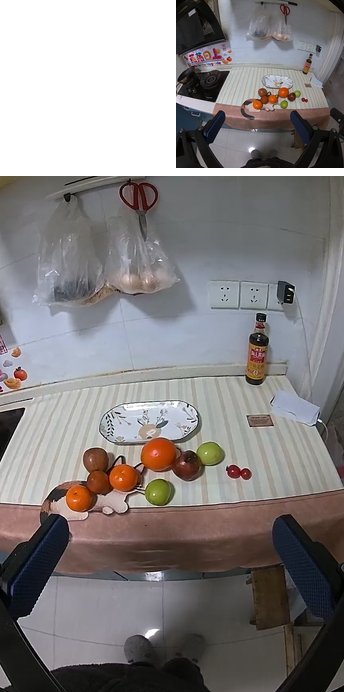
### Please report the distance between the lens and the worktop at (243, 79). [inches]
28.4

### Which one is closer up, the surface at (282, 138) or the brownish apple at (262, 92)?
brownish apple at (262, 92)

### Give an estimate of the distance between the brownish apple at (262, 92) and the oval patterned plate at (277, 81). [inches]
8.1

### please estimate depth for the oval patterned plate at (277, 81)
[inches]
27.4

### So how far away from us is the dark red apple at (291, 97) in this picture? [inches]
20.8

